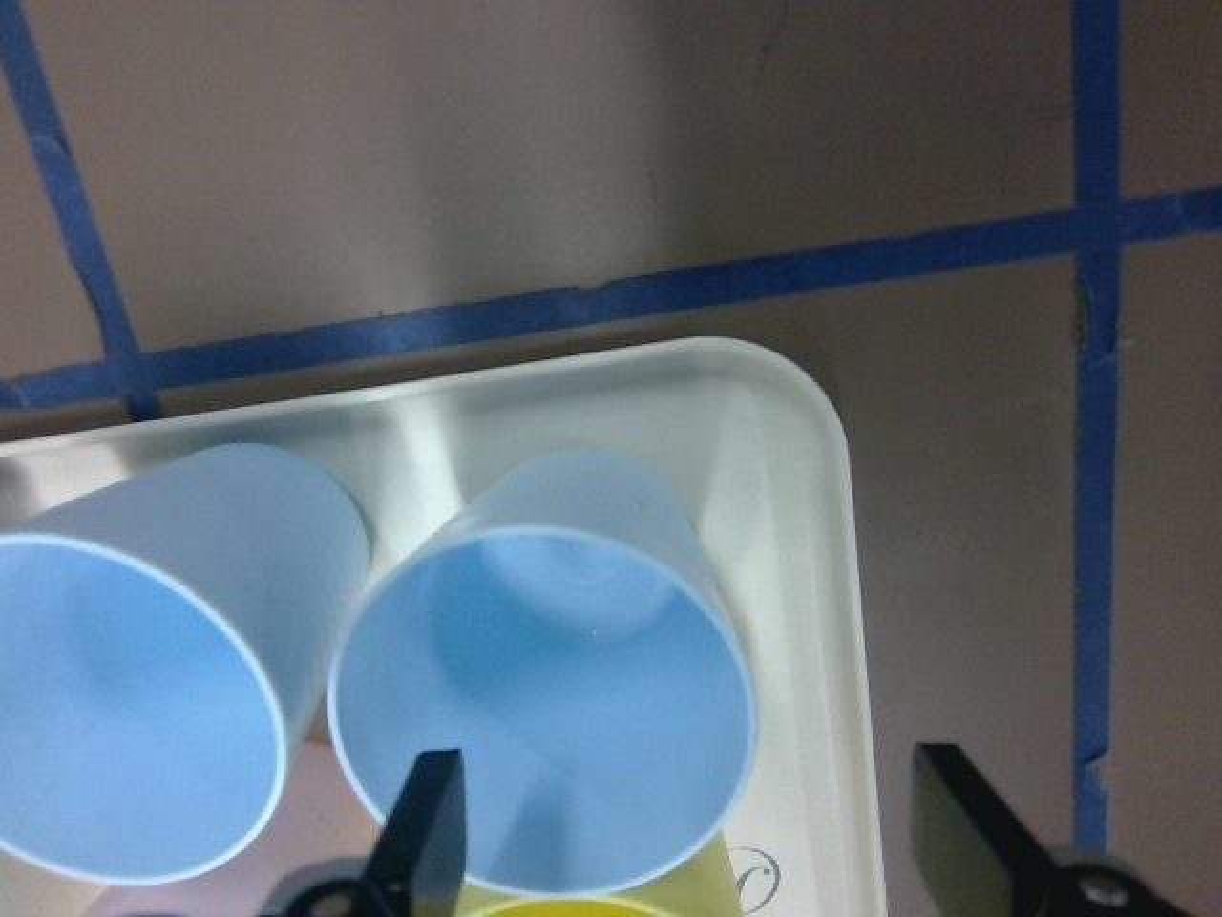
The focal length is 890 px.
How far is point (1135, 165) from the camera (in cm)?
20.1
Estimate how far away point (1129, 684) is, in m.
0.246
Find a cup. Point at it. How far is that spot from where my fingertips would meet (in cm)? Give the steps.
Where the fingertips would meet: pixel (685, 779), depth ≈ 16.0 cm
Cup: pixel (128, 759), depth ≈ 18.9 cm
Ahead = object depth - fingertip depth = 18.9 - 16.0 = 2.9 cm
Right of the fingertips ≈ -11.7 cm
Down from the fingertips ≈ 0.6 cm
Distance = sqrt(ahead^2 + right^2 + down^2) = sqrt(2.9^2 + (-11.7)^2 + 0.6^2) = 12.1 cm
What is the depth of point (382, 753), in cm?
16.6
